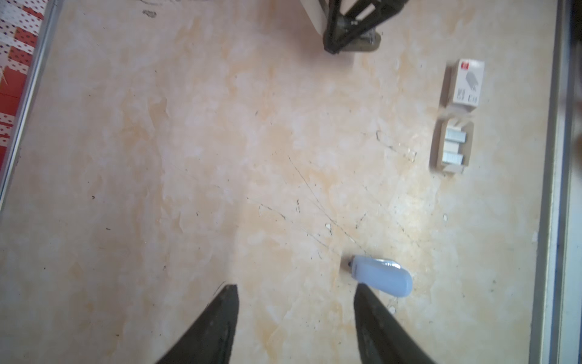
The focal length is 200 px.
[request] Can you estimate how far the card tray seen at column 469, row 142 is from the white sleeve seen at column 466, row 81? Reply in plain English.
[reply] It's about 0.069 meters.
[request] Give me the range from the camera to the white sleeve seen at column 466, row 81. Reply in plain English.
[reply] It's roughly 0.250 meters from the lens.
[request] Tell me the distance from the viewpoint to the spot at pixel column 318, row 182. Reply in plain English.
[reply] 0.267 meters or so.
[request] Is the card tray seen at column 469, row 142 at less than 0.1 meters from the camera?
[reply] No
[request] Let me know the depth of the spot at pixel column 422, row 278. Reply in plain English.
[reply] Looks like 0.248 meters.
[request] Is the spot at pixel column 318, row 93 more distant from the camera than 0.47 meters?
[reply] No
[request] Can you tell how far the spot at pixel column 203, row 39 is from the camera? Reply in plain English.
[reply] I'd estimate 0.297 meters.
